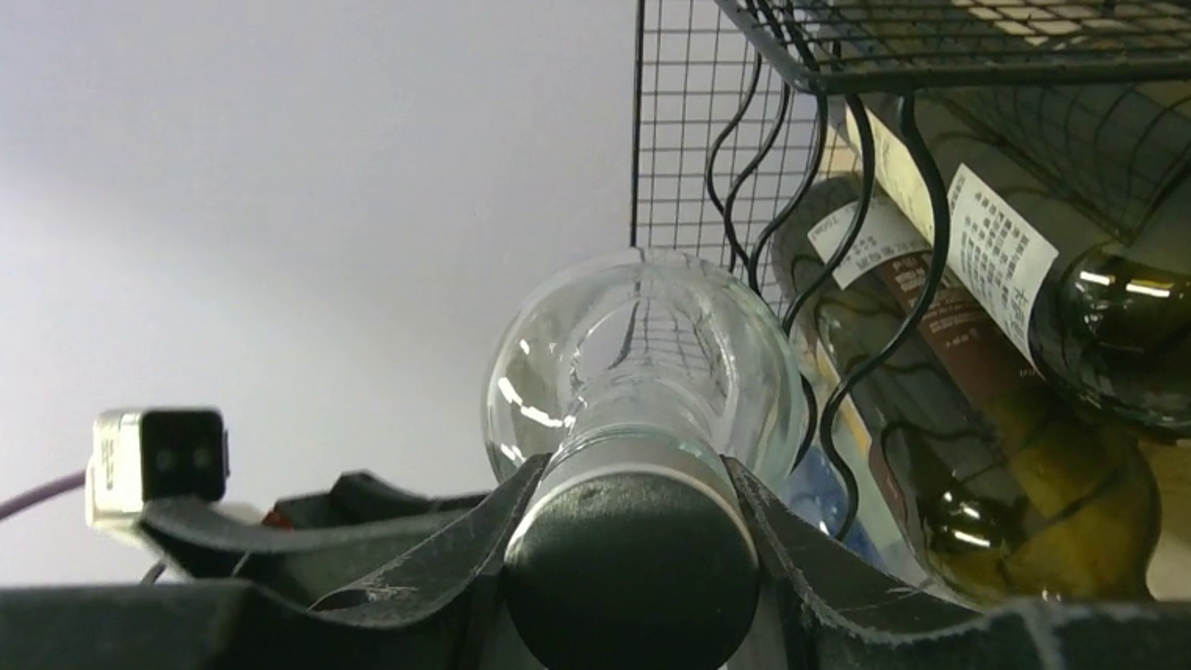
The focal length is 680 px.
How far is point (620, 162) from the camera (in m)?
0.514
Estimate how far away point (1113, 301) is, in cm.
14.1
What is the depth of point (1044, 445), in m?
0.196
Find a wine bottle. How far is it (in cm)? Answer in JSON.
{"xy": [1130, 282], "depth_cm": 13.8}
